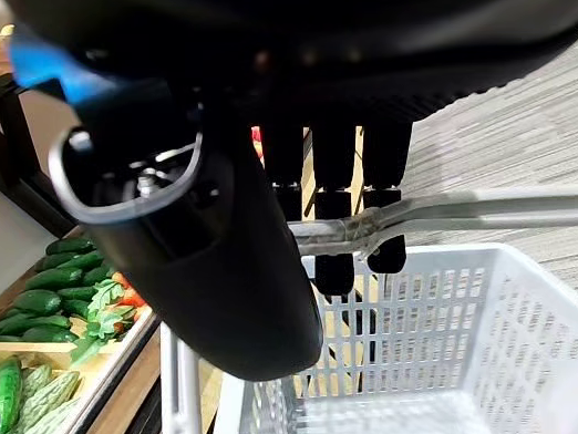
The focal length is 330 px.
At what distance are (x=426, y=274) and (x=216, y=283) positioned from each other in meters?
0.305

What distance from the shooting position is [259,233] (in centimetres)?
5.9

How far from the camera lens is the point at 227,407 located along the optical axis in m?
0.214

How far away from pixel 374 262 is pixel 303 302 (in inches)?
3.07

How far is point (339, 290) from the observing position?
0.150 meters

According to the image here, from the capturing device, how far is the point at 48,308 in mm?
769

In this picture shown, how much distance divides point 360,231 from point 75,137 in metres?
0.070

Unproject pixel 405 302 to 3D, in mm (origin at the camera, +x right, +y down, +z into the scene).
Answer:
(119, 87, 332)

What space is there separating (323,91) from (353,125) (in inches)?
1.25

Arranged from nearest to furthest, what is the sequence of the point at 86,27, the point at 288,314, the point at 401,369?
the point at 86,27 < the point at 288,314 < the point at 401,369

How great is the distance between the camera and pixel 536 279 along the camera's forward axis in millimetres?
261

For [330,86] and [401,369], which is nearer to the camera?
[330,86]

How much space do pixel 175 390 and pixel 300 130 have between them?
0.337 ft

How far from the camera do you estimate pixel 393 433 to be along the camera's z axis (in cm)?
34.4

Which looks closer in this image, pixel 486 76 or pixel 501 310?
pixel 486 76

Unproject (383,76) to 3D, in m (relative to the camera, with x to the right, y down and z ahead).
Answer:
(0.017, -0.026, 0.062)

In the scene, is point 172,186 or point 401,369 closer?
point 172,186

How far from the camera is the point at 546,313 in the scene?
0.828 feet

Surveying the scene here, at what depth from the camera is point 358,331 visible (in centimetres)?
35.8

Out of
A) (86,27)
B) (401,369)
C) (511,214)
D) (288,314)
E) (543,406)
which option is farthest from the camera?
(401,369)

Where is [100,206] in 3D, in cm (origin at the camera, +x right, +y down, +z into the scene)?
(-2.8, -0.2, 5.3)

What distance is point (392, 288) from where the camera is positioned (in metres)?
0.326

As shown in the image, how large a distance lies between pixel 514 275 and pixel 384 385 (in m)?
0.186
